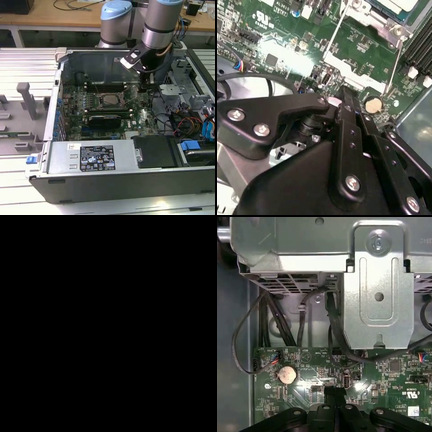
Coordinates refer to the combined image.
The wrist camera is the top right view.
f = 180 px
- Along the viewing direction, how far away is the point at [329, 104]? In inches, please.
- Roughly 4.9 inches.
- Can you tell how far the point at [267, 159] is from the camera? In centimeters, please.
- Roughly 7.4 centimeters.
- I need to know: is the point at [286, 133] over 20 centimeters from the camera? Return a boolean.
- False
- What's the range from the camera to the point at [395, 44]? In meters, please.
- Roughly 0.174 meters.
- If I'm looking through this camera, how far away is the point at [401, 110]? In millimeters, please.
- Roughly 215 millimeters.
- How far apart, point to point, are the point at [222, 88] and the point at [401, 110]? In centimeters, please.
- Roughly 22.5 centimeters.
